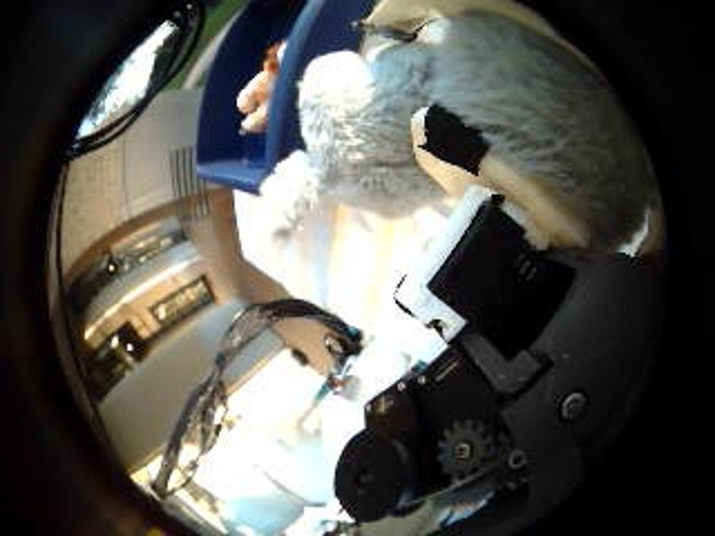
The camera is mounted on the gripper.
how far is it point 412,235 to point 244,266
[centimeters]
293.3cm.
Checking: how far is point 412,224 from my camera right now, in centimeters?
16.1cm.
Find the distance between point 244,266 and the camera. [centimeters]
243.1cm.
What distance is point 387,242 from the camera at, in centimeters?
18.3cm.
Estimate how far from the lens point 412,235 is. [centimeters]
16.5cm.
Which one is less deep in the scene, point 244,394 or point 262,349?
Point 244,394.
